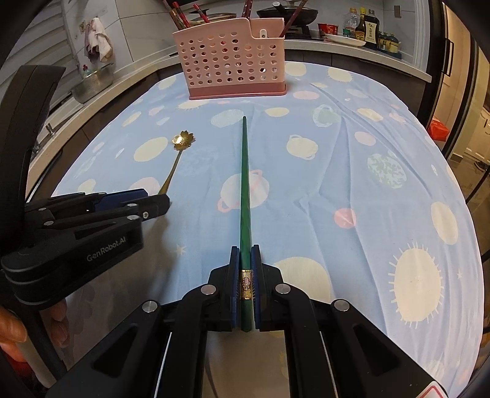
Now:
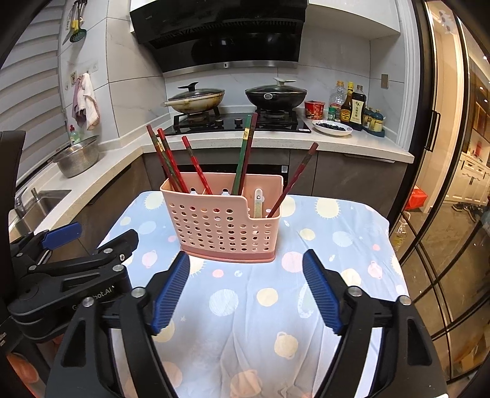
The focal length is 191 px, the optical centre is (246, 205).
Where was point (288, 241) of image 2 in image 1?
[300, 86]
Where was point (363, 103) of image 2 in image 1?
[376, 25]
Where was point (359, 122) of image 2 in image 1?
[374, 41]
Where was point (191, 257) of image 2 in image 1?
[199, 100]
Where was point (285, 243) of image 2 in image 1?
[296, 87]
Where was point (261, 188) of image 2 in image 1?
[266, 28]
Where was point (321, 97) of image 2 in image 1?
[334, 22]
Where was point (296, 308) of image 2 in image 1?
[311, 120]
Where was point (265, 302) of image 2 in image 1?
[274, 114]
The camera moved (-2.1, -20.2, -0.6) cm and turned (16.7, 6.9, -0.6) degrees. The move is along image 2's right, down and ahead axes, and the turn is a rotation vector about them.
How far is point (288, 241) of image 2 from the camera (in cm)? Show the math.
Same point in image 1: (300, 86)
Lens distortion: too large to triangulate
Depth ≈ 37.2 cm
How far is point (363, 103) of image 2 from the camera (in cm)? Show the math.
Same point in image 1: (376, 25)
Lens distortion: too large to triangulate
Depth ≈ 77.1 cm
